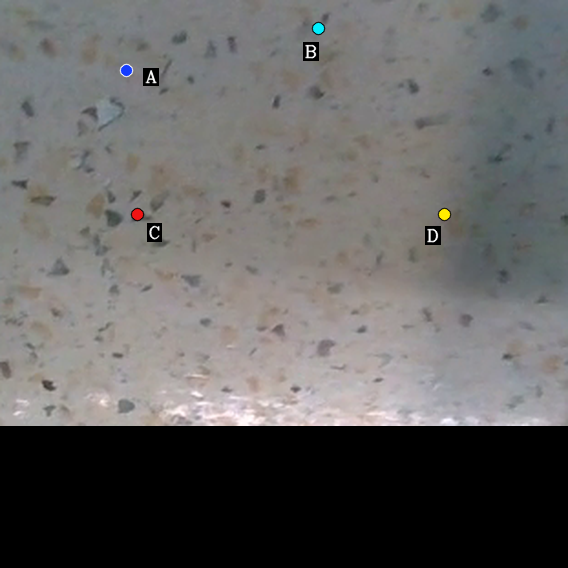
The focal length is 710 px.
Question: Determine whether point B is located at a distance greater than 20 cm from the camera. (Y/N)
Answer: N

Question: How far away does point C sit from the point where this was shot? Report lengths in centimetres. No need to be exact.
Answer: 11 cm or so.

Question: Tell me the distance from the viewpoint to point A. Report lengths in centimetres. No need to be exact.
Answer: Point A sits about 11 cm away.

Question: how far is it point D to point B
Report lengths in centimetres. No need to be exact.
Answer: Roughly 4 cm in a straight line.

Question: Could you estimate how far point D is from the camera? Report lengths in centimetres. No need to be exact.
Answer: I'd estimate 11 cm.

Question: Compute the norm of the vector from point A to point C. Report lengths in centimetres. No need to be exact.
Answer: Somewhere around 2 cm.

